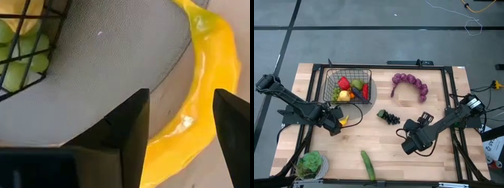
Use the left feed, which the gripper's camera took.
Ignoring sideways offset, the yellow banana at x=204, y=66 is ahead of the fingertips along the approach axis by 5 cm.
Relative to my fingers, the yellow banana at x=204, y=66 is on my right.
